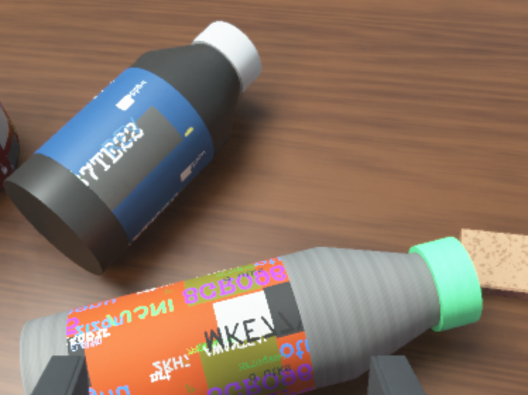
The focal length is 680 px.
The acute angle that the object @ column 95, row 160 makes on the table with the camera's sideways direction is 53°.
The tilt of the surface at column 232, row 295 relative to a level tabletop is 12°.
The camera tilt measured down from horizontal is 56°.
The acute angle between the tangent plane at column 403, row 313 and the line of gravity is 43°.
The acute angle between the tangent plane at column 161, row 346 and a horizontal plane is 15°.
